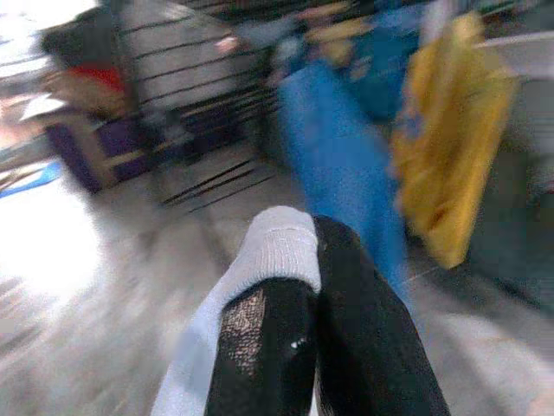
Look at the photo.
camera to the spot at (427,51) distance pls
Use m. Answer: Maybe 0.802 meters.
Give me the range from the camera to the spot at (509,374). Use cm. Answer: Close to 83.8 centimeters.
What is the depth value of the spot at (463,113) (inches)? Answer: The depth is 29.6 inches.
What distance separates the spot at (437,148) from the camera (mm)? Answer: Somewhere near 812 millimeters.
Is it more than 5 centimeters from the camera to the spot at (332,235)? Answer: Yes
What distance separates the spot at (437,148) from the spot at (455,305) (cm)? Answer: Somewhere around 47.2 centimeters.
